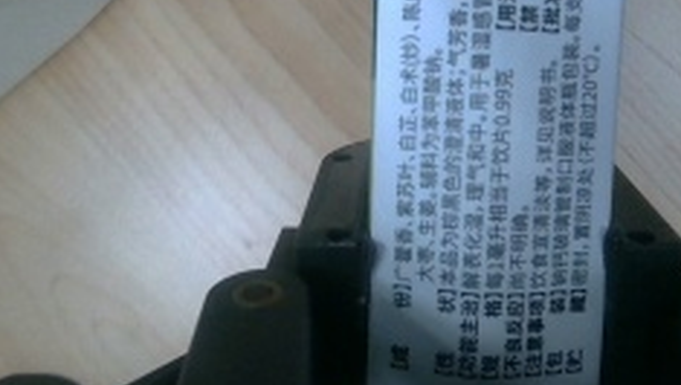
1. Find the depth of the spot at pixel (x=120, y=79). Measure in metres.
0.222 metres.
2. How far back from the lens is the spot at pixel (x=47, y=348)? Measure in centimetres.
23.9 centimetres.
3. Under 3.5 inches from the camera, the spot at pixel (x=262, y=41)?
No.
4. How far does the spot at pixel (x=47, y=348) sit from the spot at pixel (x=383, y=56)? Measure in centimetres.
20.9 centimetres.
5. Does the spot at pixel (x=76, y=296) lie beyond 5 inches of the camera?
Yes.
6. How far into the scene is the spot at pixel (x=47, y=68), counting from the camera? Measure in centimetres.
22.3 centimetres.
